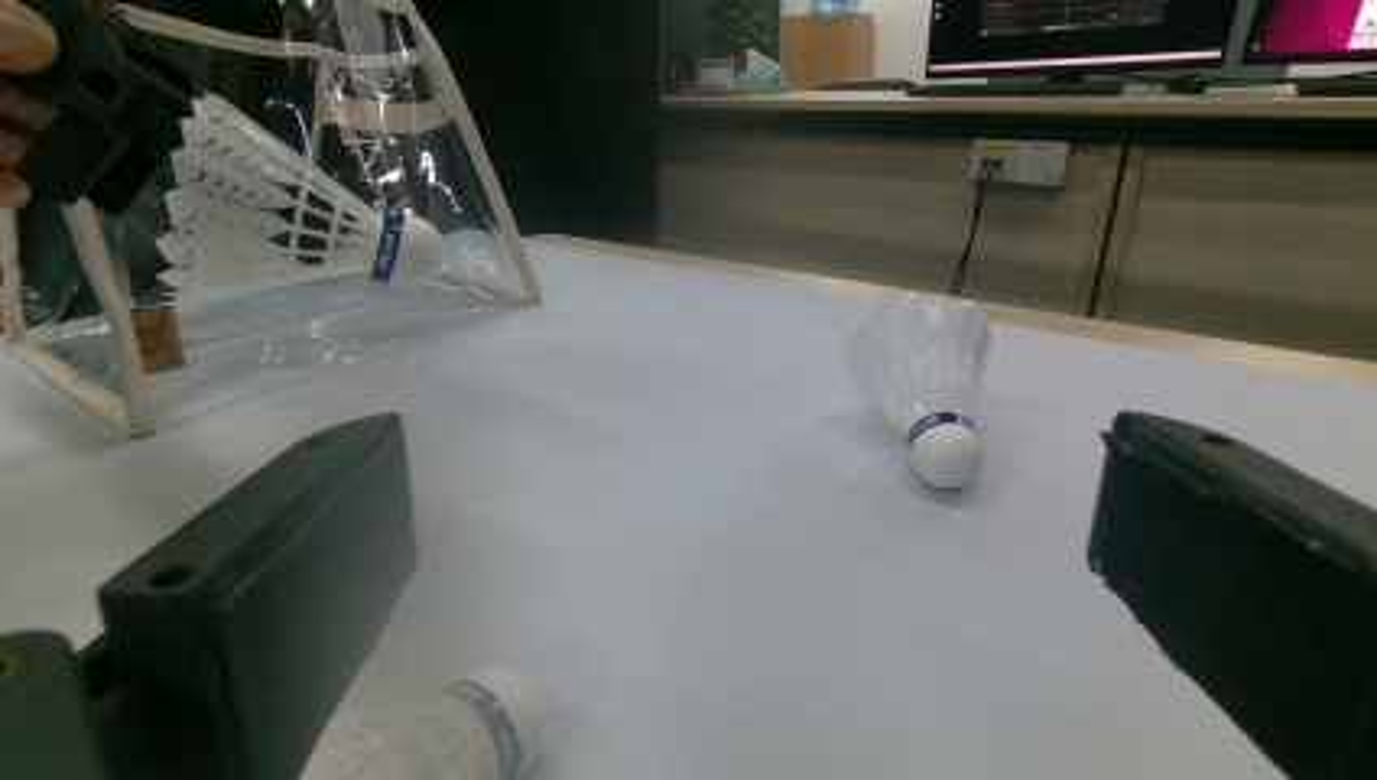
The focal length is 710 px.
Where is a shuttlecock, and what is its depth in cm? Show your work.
Pixel: (920, 346)
Edges: (861, 385), (975, 395)
Size in the image = sqrt((975 - 861)^2 + (395 - 385)^2) = 114 px
Actual size: about 4.7 cm
Depth = focal length * actual size / size in the image = 710 * 4.7 / 114 = 29.3 cm
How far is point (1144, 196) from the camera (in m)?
1.04
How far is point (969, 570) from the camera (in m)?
0.23
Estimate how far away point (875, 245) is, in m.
1.31
